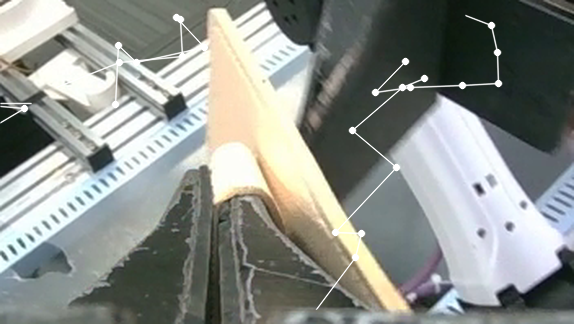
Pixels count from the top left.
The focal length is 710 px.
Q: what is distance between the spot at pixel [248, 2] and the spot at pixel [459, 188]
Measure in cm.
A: Best guess: 203.2 cm.
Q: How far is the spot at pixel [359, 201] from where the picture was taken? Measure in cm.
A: The depth is 70.7 cm.
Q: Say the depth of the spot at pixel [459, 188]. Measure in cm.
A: Roughly 43.4 cm.
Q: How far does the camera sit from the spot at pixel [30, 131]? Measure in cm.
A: I'd say 102.4 cm.
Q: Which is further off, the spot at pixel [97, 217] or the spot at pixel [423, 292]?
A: The more distant is the spot at pixel [97, 217].
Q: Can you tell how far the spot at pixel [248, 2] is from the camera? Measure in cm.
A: It's 237.4 cm away.
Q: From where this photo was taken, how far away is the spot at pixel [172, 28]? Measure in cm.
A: I'd estimate 235.5 cm.
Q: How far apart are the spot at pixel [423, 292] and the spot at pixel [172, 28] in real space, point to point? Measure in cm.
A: It comes to 188.6 cm.
